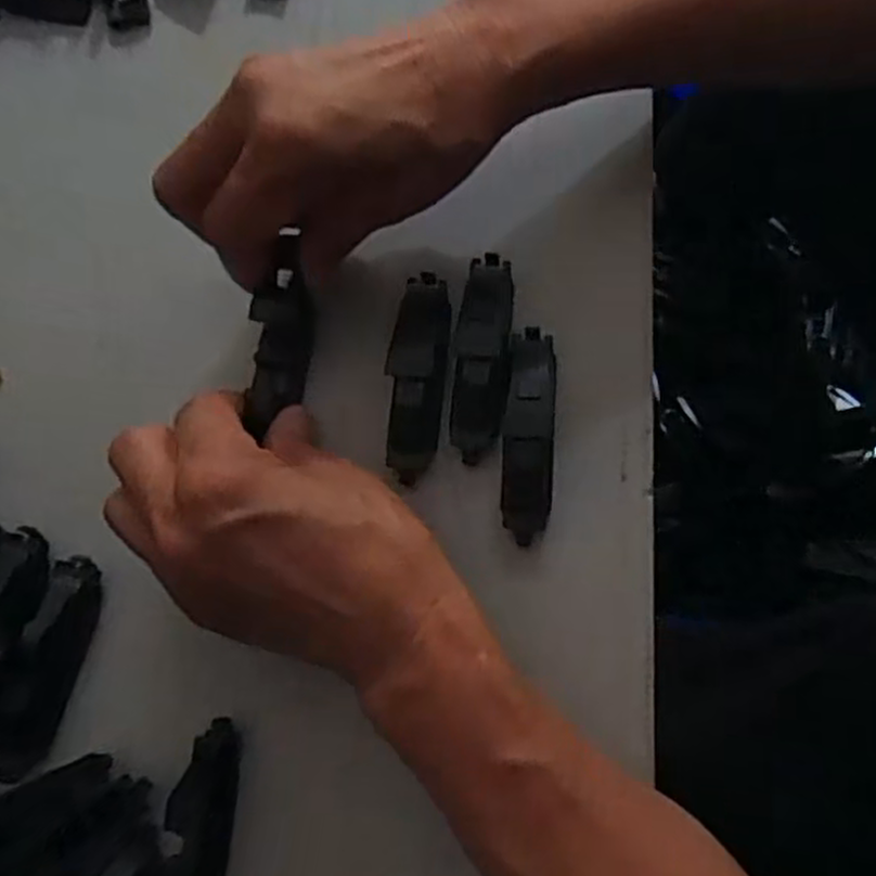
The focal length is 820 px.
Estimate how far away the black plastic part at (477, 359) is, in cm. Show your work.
Edges: (488, 253), (472, 465)
Real size ≈ 8.3 cm
Size in the image = sqrt((488 - 472)^2 + (465 - 253)^2) = 213 px
Distance from the camera = focal length * real size / size in the image = 820 * 8.3 / 213 = 32.0 cm
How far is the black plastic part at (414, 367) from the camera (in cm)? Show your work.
Edges: (426, 272), (404, 486)
Real size ≈ 8.3 cm
Size in the image = sqrt((426 - 404)^2 + (486 - 272)^2) = 215 px
Distance from the camera = focal length * real size / size in the image = 820 * 8.3 / 215 = 31.7 cm
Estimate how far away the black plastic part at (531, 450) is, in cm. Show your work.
Edges: (531, 326), (524, 547)
Real size ≈ 8.4 cm
Size in the image = sqrt((531 - 524)^2 + (547 - 326)^2) = 221 px
Distance from the camera = focal length * real size / size in the image = 820 * 8.4 / 221 = 31.2 cm
